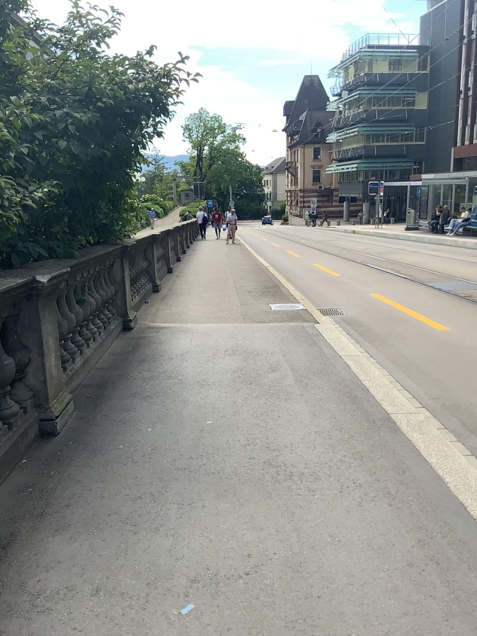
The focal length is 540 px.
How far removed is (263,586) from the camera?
215cm

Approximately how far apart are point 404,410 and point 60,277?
266cm

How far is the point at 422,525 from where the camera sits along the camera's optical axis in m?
2.60

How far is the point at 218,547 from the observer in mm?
2392

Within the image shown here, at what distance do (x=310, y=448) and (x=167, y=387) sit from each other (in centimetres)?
148

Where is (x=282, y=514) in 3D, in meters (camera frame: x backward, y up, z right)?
(-2.66, -0.96, 0.21)

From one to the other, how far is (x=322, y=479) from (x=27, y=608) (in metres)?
1.61

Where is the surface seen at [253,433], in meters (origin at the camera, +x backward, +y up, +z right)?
(-3.60, -0.76, 0.10)

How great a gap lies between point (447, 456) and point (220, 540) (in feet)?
5.30

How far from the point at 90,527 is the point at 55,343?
144 cm

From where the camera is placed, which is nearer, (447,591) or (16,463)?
(447,591)

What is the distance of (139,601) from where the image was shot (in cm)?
205

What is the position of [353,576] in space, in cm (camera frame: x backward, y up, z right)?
(-222, -104, 46)

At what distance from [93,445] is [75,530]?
0.90m

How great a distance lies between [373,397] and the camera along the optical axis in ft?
14.2

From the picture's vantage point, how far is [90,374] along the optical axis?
4.75m

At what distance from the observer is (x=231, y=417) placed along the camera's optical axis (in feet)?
12.6

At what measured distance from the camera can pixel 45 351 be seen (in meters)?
3.43

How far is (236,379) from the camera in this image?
4.62 metres
